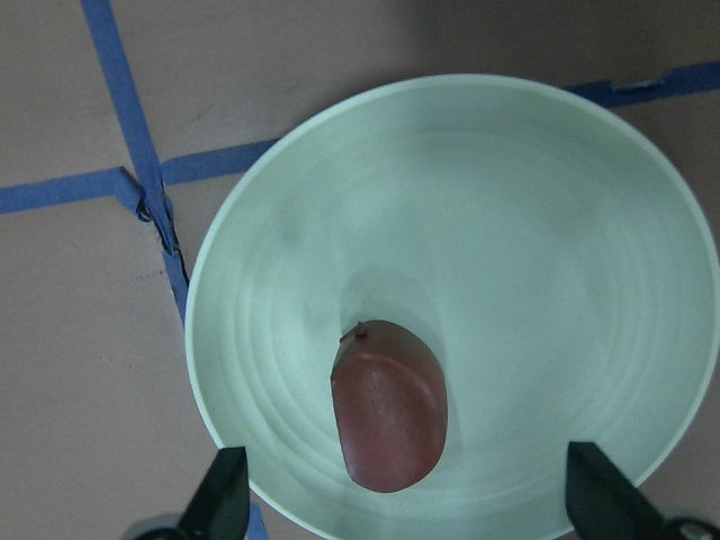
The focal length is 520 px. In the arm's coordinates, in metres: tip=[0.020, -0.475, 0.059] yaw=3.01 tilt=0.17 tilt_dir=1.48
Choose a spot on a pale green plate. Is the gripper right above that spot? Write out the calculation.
Pale green plate: pixel (484, 213)
Where the gripper would land: (398, 420)
Offset right in the image ≈ 0.036 m
Offset up in the image ≈ 0.065 m
Image right, in the arm's axes = (cos(yaw), sin(yaw)) = (cos(3.01), sin(3.01)) = (-0.991, 0.131)
Image up, in the arm's axes = (-sin(yaw), cos(yaw)) = (-0.131, -0.991)
Move = offset right × image right + offset up × image up = 0.036 × (-0.991, 0.131) + 0.065 × (-0.131, -0.991) = (-0.044, -0.060) m
Goal = tip + move = (0.020, -0.475) + (-0.044, -0.060) = (-0.024, -0.535) m
Length of the move = √((-0.044)² + (-0.060)²) = 0.074 m
Lined up (within 0.02 m)? 0.074 ≥ 0.02, so no
